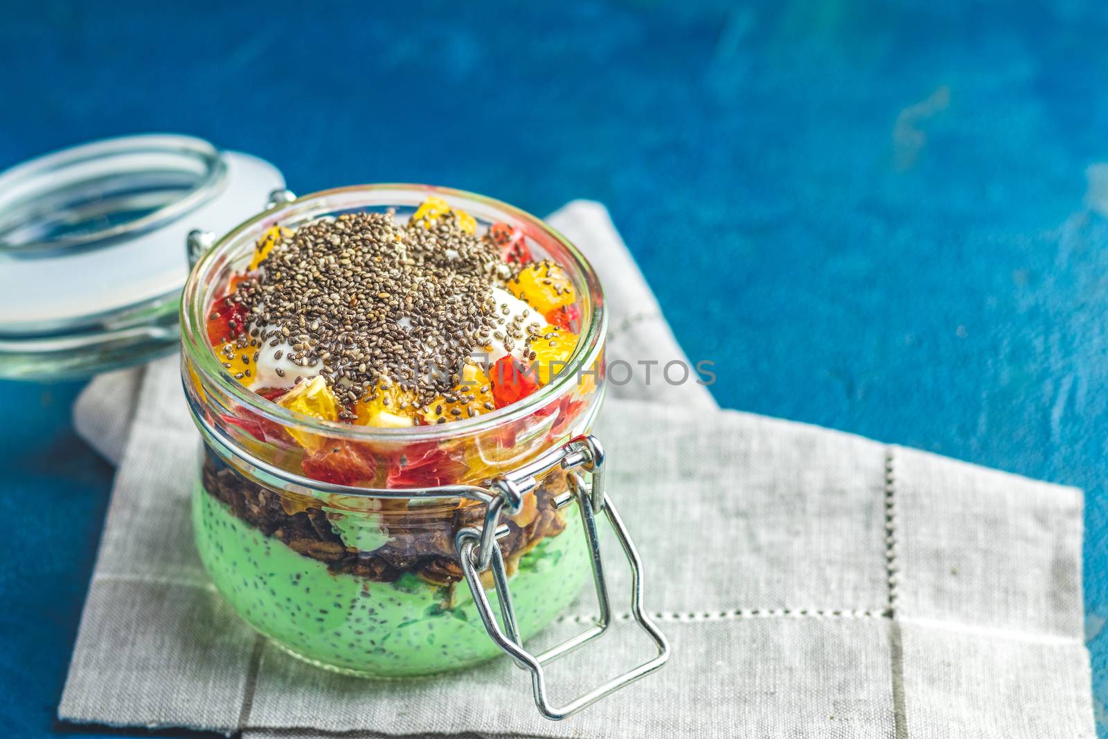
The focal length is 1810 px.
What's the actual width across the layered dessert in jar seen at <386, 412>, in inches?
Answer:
Roughly 3.7 inches.
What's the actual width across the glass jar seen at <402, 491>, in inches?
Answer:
Roughly 4.5 inches.
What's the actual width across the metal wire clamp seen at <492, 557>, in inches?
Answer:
Roughly 1.5 inches.
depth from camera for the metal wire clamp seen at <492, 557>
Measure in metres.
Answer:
0.402 metres or so.
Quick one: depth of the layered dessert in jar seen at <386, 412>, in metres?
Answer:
Close to 0.402 metres.
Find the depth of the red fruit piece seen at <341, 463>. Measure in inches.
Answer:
Its depth is about 15.8 inches.
